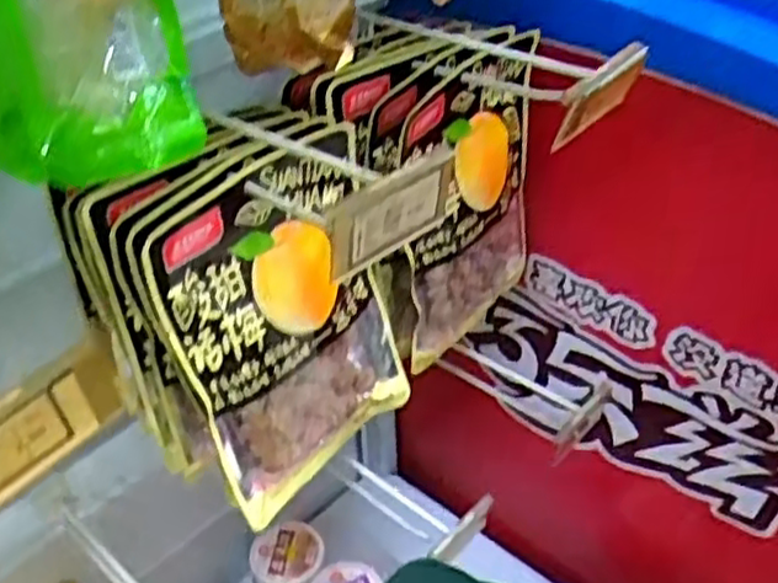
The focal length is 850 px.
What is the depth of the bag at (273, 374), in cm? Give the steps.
Edges: (224, 179), (340, 450)
Physical size ≈ 19.4 cm
Apparent size = √((340 − 224)² + (450 − 179)²) = 295 px
Depth = focal length × physical size / apparent size = 850 × 19.4 / 295 = 55.9 cm
